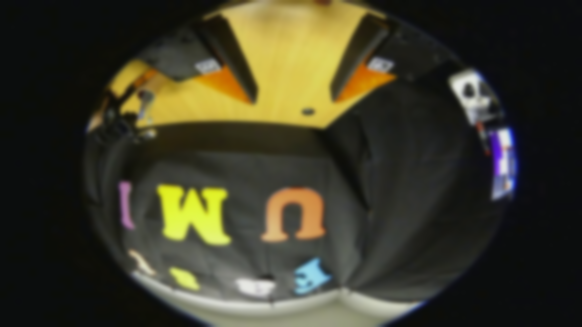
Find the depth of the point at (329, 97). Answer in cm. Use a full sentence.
The z-distance from the camera to the point at (329, 97) is 44.0 cm.
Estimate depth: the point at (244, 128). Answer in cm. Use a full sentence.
In camera coordinates, the point at (244, 128) has a depth of 63.5 cm.
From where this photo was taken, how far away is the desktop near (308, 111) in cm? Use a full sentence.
The depth at the desktop near (308, 111) is 55.6 cm.
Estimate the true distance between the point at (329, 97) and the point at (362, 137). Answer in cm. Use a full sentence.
A straight line from the point at (329, 97) to the point at (362, 137) would be 39.9 cm long.
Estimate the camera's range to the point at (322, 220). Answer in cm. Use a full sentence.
The point at (322, 220) has a depth from the camera of 65.4 cm.
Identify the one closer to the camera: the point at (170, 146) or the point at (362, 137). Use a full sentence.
When the point at (170, 146) and the point at (362, 137) are compared by distance to the camera, the closer is the point at (170, 146).
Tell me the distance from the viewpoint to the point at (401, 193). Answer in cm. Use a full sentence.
Measured from the camera, the point at (401, 193) is 55.3 cm away.
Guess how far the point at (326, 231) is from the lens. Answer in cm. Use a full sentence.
Along the camera's viewing axis, the point at (326, 231) is 65.5 cm out.
